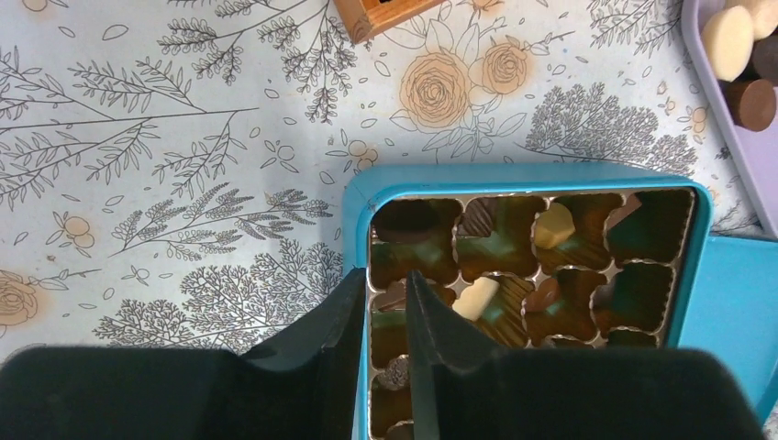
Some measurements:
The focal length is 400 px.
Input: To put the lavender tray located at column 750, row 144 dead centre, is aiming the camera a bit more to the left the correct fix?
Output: no
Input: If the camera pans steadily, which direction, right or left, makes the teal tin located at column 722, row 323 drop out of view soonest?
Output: left
